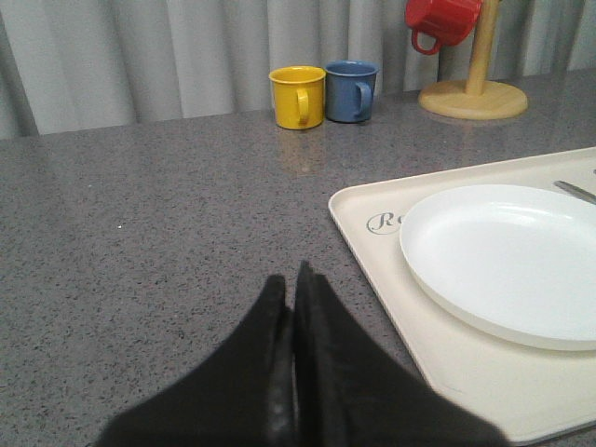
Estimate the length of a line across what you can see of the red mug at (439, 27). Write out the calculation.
True size ≈ 7.7 cm
Opposite edges: (410, 27), (473, 27)
Apparent size = 473 - 410 = 63 px
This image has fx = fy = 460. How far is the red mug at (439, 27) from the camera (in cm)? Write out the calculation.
Distance = focal length * true size / apparent size = 460 * 7.7 / 63 = 56.2 cm
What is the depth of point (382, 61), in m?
0.71
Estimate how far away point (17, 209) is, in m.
0.47
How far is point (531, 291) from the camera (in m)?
0.33
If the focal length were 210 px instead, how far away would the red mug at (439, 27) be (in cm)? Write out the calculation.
Distance = focal length * true size / apparent size = 210 * 7.7 / 63 = 25.7 cm
